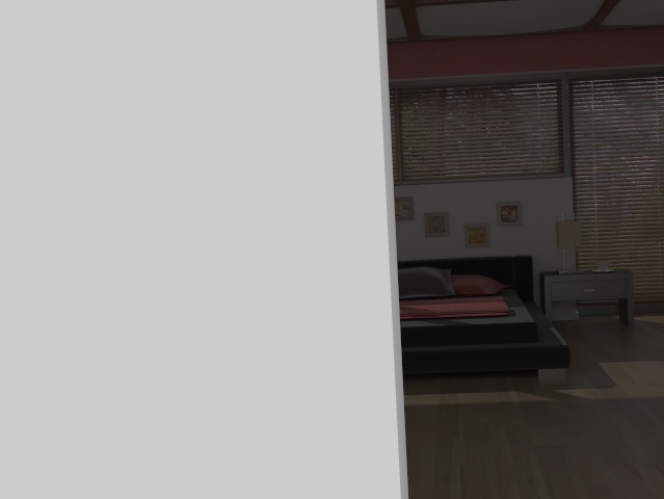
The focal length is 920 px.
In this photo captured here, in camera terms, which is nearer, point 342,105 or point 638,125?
point 342,105

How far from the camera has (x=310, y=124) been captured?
1.53 metres

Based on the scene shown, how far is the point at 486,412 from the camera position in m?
4.54

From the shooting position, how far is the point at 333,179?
153 centimetres

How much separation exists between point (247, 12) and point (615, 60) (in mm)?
6668

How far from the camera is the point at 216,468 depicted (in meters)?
1.59

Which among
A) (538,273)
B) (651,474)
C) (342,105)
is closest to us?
(342,105)

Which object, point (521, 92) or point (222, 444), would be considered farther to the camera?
point (521, 92)

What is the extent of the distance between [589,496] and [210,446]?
201 cm

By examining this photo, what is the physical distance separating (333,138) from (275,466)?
0.56 meters

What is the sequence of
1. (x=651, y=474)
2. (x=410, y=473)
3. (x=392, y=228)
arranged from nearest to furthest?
(x=392, y=228) → (x=651, y=474) → (x=410, y=473)

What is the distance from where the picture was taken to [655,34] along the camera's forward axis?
24.8 feet

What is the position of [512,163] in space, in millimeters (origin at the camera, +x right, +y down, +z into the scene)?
(1580, -749, 7999)

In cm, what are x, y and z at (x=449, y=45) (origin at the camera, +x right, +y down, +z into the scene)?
(99, -172, 778)

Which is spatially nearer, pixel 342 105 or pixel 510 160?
pixel 342 105

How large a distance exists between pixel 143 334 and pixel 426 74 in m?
6.53

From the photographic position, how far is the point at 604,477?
3363mm

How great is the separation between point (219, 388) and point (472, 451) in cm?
247

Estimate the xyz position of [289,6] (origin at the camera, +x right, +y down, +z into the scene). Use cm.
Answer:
(-7, -39, 153)

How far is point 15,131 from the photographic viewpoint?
160cm

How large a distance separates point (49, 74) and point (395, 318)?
0.71m

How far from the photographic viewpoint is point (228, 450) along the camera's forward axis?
1.58 meters

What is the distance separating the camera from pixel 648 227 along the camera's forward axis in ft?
25.7
